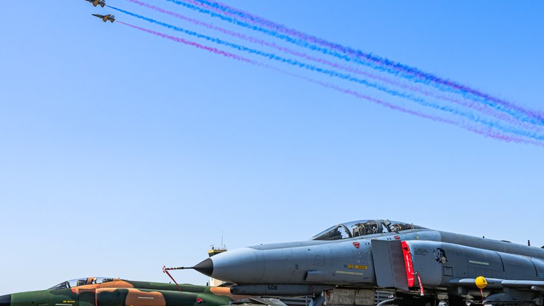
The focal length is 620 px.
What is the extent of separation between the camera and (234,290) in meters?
14.4

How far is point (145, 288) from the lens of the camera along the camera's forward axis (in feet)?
99.1

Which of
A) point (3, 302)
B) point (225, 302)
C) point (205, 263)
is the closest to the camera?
point (205, 263)

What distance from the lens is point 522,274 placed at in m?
17.6

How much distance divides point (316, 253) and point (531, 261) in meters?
7.58

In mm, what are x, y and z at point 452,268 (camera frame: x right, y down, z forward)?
(4893, 3138, 16303)

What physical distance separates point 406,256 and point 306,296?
2.84m

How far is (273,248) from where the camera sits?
14.7m

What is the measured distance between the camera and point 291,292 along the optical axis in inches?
580

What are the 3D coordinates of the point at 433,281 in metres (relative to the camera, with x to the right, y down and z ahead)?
(4.22, 3.38, 15.80)

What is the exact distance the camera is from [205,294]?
105 feet

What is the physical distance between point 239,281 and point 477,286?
645 cm

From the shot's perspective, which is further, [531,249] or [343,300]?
[531,249]

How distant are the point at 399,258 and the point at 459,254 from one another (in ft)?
6.55

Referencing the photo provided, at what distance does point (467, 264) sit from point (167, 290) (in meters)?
18.4

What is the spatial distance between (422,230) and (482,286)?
2.37m

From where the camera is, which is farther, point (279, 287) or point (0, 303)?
point (0, 303)

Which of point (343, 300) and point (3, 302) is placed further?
point (3, 302)

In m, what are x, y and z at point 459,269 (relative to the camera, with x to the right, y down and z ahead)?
(5.10, 3.18, 16.39)

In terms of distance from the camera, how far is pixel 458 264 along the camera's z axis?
16.4 meters

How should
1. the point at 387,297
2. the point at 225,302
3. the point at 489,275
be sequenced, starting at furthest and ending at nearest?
the point at 387,297 → the point at 225,302 → the point at 489,275

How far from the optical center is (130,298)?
28.2 meters

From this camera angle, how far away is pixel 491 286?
53.5ft
